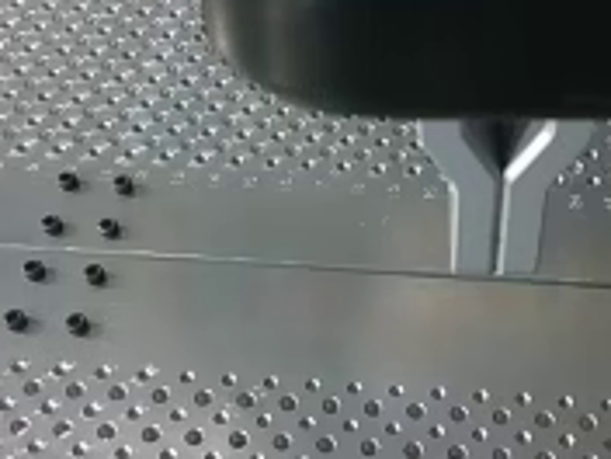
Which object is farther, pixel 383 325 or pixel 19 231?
pixel 19 231

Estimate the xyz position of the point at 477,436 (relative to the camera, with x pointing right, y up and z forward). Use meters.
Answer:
(0.079, -0.096, 0.485)

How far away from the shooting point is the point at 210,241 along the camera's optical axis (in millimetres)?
562

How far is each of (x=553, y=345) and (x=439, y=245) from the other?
0.271ft

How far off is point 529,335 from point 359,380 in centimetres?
8.7

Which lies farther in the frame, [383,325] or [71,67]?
[71,67]

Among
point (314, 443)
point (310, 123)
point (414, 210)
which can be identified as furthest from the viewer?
point (310, 123)

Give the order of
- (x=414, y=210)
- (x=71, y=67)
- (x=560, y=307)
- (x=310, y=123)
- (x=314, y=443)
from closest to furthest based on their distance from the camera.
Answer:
(x=314, y=443) → (x=560, y=307) → (x=414, y=210) → (x=310, y=123) → (x=71, y=67)

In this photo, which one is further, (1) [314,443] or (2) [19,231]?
(2) [19,231]

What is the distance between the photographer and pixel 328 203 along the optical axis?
574mm

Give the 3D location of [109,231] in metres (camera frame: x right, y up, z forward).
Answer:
(-0.102, -0.001, 0.568)

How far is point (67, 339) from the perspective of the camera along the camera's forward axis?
0.530 metres

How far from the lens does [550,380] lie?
0.496 meters

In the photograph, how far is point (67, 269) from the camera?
55.7 cm

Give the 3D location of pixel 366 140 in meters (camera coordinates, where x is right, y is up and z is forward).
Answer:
(0.035, 0.051, 0.600)

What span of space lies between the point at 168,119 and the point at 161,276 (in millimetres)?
112

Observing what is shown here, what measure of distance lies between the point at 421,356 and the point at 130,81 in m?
0.256

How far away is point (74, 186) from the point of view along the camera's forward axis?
592mm

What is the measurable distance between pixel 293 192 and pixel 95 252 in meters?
0.108

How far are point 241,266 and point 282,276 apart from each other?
0.023m

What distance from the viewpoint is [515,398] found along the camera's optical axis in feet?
1.616

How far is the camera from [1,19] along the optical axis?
684mm

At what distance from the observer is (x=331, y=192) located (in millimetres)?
578
